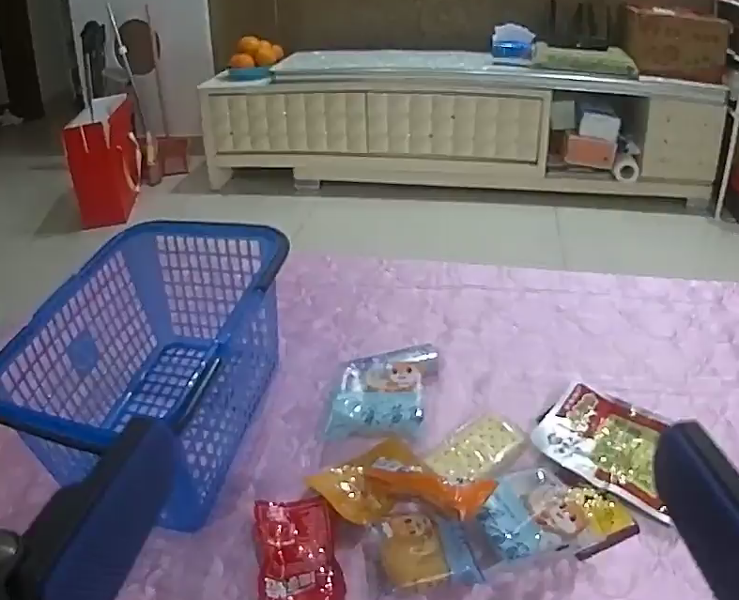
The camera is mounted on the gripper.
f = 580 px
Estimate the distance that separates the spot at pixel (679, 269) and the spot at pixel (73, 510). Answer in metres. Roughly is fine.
1.63 metres
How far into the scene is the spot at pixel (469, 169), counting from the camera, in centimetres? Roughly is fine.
177 centimetres
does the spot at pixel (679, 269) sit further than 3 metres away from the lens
nope
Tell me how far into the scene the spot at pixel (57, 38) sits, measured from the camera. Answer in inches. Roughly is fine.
119 inches
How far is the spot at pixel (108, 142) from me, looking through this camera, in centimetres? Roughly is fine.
164 centimetres
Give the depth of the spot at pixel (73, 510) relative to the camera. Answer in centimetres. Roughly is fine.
8 centimetres
